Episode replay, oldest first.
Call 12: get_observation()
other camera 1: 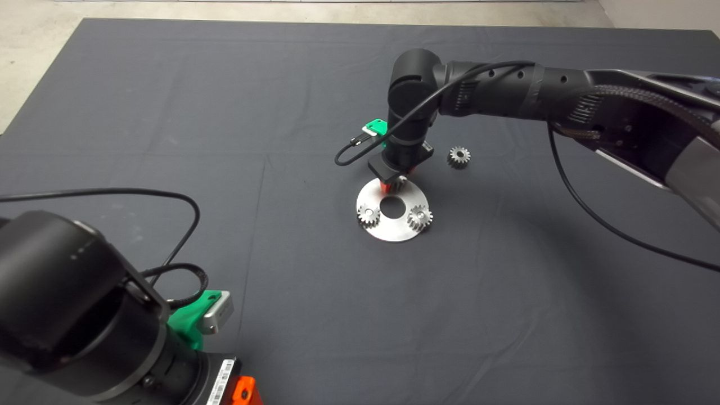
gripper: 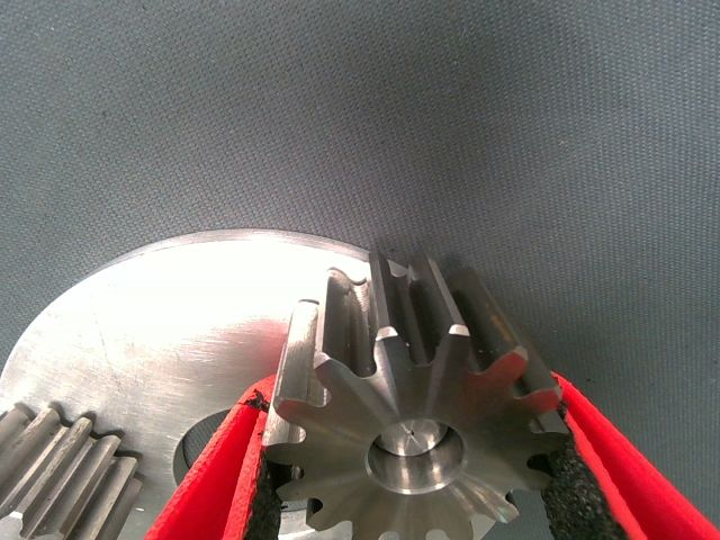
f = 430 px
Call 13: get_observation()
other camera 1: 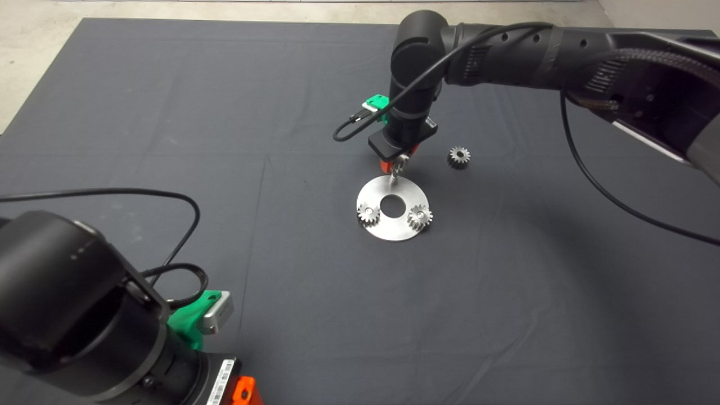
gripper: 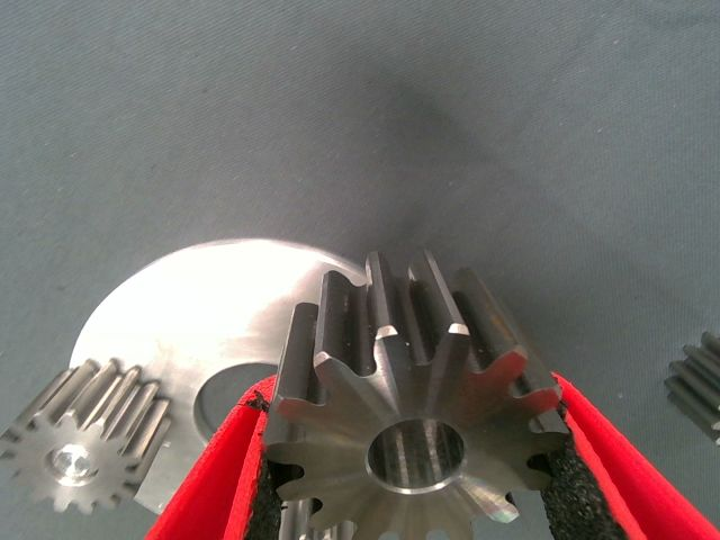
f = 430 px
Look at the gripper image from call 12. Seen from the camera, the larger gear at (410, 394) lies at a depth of 7 cm.
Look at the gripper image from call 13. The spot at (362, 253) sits 14 cm from the camera.
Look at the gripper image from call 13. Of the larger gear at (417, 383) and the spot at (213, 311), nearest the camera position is the larger gear at (417, 383).
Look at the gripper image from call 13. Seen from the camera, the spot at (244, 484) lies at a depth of 6 cm.
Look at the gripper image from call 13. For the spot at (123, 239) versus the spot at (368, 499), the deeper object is the spot at (123, 239).
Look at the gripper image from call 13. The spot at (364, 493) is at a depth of 7 cm.
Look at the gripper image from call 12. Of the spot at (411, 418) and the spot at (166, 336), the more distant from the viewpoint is the spot at (166, 336).
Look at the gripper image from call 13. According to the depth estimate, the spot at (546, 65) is 13 cm from the camera.
